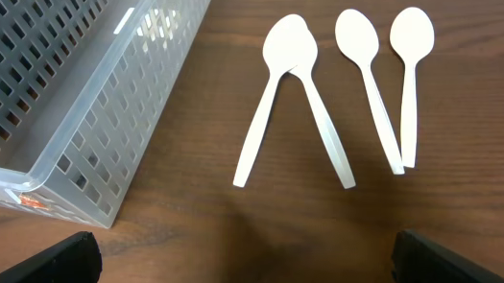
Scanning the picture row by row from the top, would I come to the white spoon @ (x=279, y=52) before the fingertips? yes
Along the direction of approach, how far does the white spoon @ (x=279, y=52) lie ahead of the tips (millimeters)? 224 millimeters
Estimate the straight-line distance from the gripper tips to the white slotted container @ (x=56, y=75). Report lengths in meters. 0.260 meters
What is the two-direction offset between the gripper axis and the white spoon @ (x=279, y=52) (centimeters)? right by 3.5 centimeters, up by 2.8 centimeters
